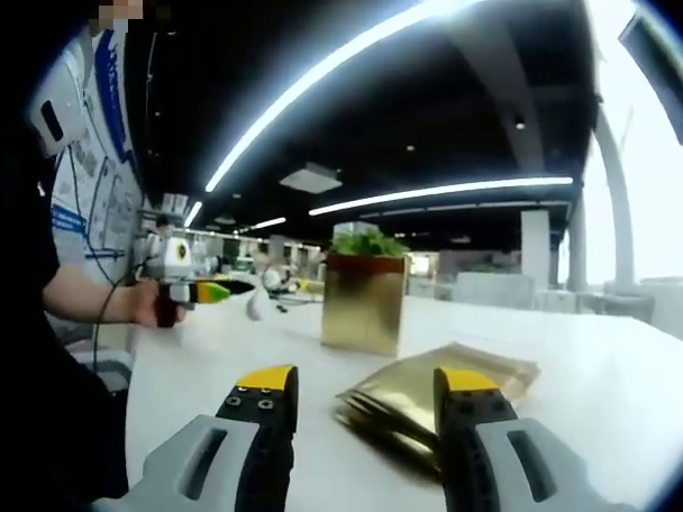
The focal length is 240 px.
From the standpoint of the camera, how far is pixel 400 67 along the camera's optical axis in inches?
71.26

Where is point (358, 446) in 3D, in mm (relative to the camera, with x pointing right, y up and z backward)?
(9, -134, -128)

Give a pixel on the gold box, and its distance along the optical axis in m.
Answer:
(366, 304), 0.342 m

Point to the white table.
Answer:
[613, 396]

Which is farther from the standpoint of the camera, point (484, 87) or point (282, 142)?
point (282, 142)

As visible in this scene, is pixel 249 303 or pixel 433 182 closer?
pixel 249 303

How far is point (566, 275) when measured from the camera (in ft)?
11.52

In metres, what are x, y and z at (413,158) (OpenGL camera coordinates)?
(1.152, 1.594, -3.527)

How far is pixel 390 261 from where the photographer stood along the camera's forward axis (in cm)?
34.1

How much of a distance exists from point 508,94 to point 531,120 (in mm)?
581

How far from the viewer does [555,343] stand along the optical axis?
32.4cm

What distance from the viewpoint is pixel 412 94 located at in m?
2.18

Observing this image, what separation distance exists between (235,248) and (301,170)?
2655 millimetres

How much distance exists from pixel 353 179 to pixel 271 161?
1.62 m

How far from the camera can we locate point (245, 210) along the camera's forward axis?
5.62m

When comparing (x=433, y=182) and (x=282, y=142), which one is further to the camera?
(x=433, y=182)

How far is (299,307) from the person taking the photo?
704mm

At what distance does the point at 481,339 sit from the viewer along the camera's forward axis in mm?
415

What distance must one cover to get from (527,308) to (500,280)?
215 mm
